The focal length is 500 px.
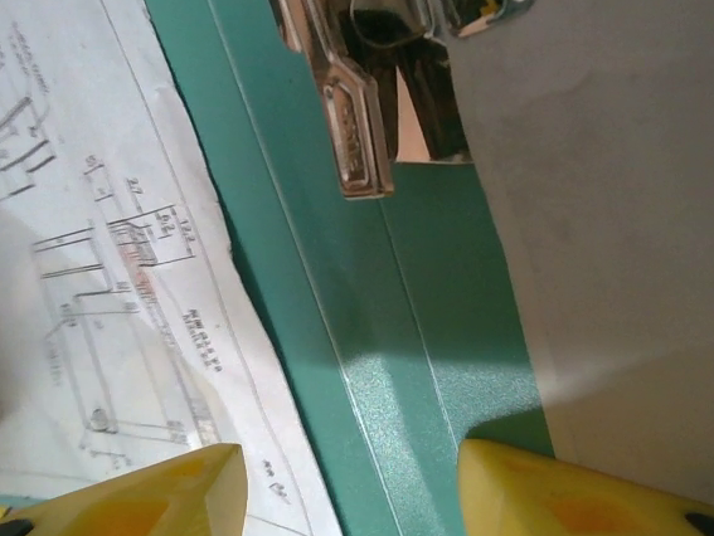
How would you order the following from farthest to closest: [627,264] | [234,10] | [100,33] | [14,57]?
[14,57] > [100,33] > [234,10] > [627,264]

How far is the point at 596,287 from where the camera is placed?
0.208 ft

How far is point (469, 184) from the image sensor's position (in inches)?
2.64

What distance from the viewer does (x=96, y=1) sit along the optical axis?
10.6 cm

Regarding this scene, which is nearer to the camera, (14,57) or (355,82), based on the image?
(355,82)

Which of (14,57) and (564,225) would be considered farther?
(14,57)

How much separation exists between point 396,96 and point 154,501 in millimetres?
66

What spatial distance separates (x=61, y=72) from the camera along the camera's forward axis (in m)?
0.126

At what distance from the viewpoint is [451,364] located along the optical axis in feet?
0.266

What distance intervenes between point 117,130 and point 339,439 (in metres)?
0.091

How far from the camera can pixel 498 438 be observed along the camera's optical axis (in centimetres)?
8.2

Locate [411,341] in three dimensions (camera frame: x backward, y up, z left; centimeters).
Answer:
(-8.5, -1.3, -0.9)

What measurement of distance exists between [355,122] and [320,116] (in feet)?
0.048

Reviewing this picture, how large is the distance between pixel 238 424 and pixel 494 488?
77mm

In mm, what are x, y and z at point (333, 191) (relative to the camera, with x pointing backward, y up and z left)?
(-83, 13, 4)

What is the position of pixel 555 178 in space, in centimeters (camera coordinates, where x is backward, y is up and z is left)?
(-6.1, 1.1, -2.4)

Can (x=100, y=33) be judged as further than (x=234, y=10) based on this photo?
Yes

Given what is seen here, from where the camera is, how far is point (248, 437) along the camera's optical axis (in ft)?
0.424

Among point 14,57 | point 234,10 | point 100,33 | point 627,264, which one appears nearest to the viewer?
point 627,264

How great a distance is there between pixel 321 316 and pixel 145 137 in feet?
0.199

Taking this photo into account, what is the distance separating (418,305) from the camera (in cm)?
8.0

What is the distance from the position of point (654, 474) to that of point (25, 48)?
0.555 ft

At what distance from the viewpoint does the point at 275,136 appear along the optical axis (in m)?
0.090
